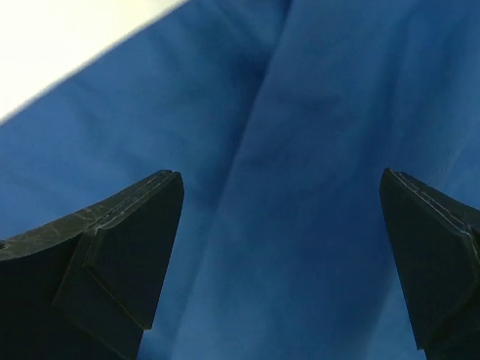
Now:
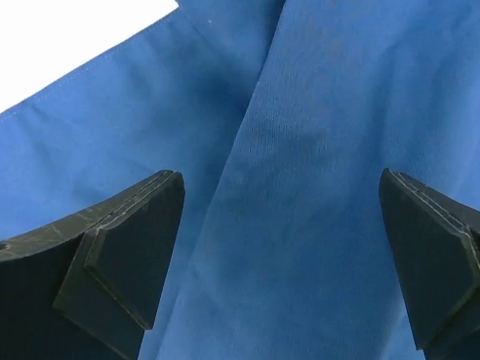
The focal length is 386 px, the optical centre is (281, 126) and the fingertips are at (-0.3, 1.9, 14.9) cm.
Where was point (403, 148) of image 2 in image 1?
[413, 111]
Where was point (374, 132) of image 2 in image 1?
[385, 95]
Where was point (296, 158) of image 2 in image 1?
[311, 121]
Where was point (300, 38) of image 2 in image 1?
[319, 9]
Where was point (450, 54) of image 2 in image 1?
[461, 20]
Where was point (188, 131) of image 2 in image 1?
[214, 99]
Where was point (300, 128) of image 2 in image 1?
[315, 93]
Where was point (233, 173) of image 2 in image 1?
[253, 136]
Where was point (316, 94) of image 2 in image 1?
[331, 61]
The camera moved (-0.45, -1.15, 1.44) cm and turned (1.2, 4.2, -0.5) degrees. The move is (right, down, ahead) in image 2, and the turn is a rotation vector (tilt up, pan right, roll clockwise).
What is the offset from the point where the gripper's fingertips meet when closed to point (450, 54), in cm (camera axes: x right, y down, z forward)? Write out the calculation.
In image 1: (461, 20)
Lens distortion: small
Without the rotation = (461, 20) rotated by (-1.2, -4.2, 0.5) degrees = (428, 33)
Parallax in x = 428 - 450 = -22 px
Pixels from centre = 428 - 281 = 147 px
Depth = (focal length * move right - pixels from centre * move ahead) / parallax = (386 * (-0.45) - 147 * 1.44) / (-22) = (-173.7 - 211.68) / (-22) = -385.38 / (-22) = 17.5 cm
Right of the camera = (x - centre x) * depth / focal length = (450 - 281) * 17.5 / 386 = 7.7 cm
Down from the camera = (y - centre y) * depth / focal length = (54 - 126) * 17.5 / 386 = -3.3 cm
Offset = (right, down, depth) - fingertips = (7.7, -3.3, 17.5) - (-0.3, 1.9, 14.9) = (8.0, -5.2, 2.6) cm
Between the fingers? no
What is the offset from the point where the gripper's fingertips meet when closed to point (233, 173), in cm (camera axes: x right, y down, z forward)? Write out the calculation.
In image 1: (253, 136)
Lens distortion: small
Without the rotation = (253, 136) rotated by (-1.2, -4.2, 0.5) degrees = (224, 144)
Parallax in y = 144 - 173 = -29 px
Pixels from centre = 144 - 126 = 18 px
Depth = (focal length * move down - pixels from centre * move ahead) / parallax = (386 * (-1.15) - 18 * 1.44) / (-29) = (-443.9 - 25.92) / (-29) = -469.82 / (-29) = 16.2 cm
Right of the camera = (x - centre x) * depth / focal length = (233 - 281) * 16.2 / 386 = -2.0 cm
Down from the camera = (y - centre y) * depth / focal length = (173 - 126) * 16.2 / 386 = 2.0 cm
Offset = (right, down, depth) - fingertips = (-2.0, 2.0, 16.2) - (-0.3, 1.9, 14.9) = (-1.7, 0.1, 1.3) cm
Between the fingers? maybe
